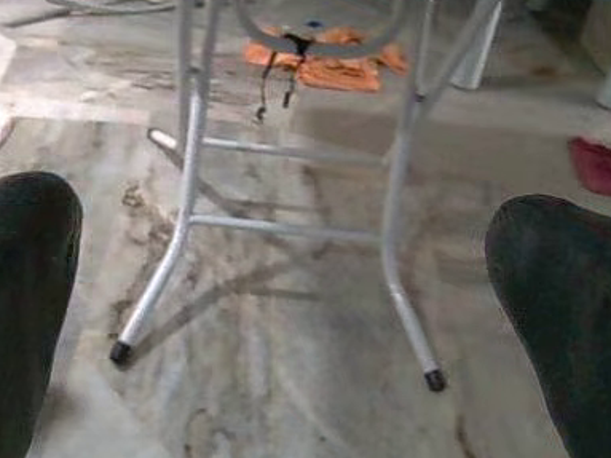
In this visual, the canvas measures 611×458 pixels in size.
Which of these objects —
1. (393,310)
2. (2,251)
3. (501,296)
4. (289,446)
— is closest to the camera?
(2,251)

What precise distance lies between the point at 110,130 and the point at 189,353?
59.7cm

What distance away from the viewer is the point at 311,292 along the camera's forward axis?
1140 millimetres

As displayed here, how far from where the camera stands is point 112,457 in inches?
34.41

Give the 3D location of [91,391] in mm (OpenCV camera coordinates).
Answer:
(-311, 236, 932)

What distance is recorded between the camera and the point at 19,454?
80 millimetres

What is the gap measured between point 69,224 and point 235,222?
0.948 m

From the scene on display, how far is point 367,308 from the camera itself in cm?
113.5

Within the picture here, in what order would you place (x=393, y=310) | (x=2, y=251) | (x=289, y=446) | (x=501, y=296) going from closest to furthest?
(x=2, y=251) < (x=501, y=296) < (x=289, y=446) < (x=393, y=310)

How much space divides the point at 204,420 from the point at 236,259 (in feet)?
1.042

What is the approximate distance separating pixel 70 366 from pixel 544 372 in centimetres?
96.1

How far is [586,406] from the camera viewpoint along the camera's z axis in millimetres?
80

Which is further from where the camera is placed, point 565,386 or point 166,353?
point 166,353

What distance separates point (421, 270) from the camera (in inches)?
48.26

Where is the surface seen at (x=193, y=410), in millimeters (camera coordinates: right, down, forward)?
(-162, 261, 940)

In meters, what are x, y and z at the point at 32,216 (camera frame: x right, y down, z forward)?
(-0.036, -0.002, 0.083)

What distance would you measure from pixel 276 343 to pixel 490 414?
0.341 meters

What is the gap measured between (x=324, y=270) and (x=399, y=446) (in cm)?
33.6

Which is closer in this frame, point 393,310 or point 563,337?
point 563,337

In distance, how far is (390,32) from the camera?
96.0cm

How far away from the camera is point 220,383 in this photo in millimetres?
979

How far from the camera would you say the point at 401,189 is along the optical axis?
1.038 m

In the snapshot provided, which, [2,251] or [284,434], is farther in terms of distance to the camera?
[284,434]
